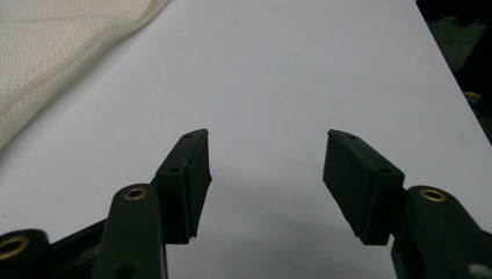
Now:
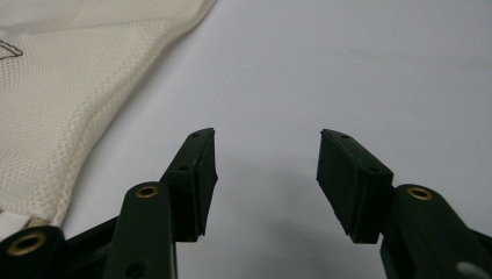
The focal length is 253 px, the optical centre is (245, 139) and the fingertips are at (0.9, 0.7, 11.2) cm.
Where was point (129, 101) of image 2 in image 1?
[58, 92]
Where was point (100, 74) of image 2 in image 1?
[25, 64]
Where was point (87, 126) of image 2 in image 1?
[4, 115]
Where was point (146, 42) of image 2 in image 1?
[82, 36]
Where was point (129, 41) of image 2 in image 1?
[63, 34]
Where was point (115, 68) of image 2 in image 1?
[43, 58]
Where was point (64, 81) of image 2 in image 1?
out of view
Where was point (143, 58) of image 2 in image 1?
[77, 51]
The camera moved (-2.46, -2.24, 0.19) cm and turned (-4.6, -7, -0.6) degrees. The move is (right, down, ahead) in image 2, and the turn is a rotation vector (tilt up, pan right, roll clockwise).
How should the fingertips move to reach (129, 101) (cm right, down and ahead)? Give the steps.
Same point in image 1: (58, 92)
Lens distortion: small
Without the rotation = (58, 92) rotated by (4.6, 7, 0.6) degrees = (100, 73)
Disparity in x = 100 - 129 = -29 px
Pixels from centre = 100 - 245 = -145 px
Depth = (focal length · move right - pixels from centre · move ahead) / disparity = (253 · (-2.46) - (-145) · 0.19) / (-29) = (-622.38 - (-27.55)) / (-29) = -594.83 / (-29) = 20.5 cm
Right of the camera = (x - centre x) · depth / focal length = (129 - 245) · 20.5 / 253 = -9.4 cm
Down from the camera = (y - centre y) · depth / focal length = (101 - 139) · 20.5 / 253 = -3.1 cm
Offset = (right, down, depth) - fingertips = (-9.4, -3.1, 20.5) - (0.9, 0.7, 11.2) = (-10.3, -3.8, 9.3) cm
Would the fingertips close on that exact spot? no
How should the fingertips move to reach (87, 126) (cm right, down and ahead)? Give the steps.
Same point in image 1: (4, 115)
Lens distortion: small
Without the rotation = (4, 115) rotated by (4.6, 7, 0.6) degrees = (55, 96)
Disparity in x = 55 - 87 = -32 px
Pixels from centre = 55 - 245 = -190 px
Depth = (focal length · move right - pixels from centre · move ahead) / disparity = (253 · (-2.46) - (-190) · 0.19) / (-32) = (-622.38 - (-36.1)) / (-32) = -586.28 / (-32) = 18.3 cm
Right of the camera = (x - centre x) · depth / focal length = (87 - 245) · 18.3 / 253 = -11.4 cm
Down from the camera = (y - centre y) · depth / focal length = (126 - 139) · 18.3 / 253 = -0.9 cm
Offset = (right, down, depth) - fingertips = (-11.4, -0.9, 18.3) - (0.9, 0.7, 11.2) = (-12.3, -1.6, 7.1) cm
Would the fingertips close on that exact spot? no
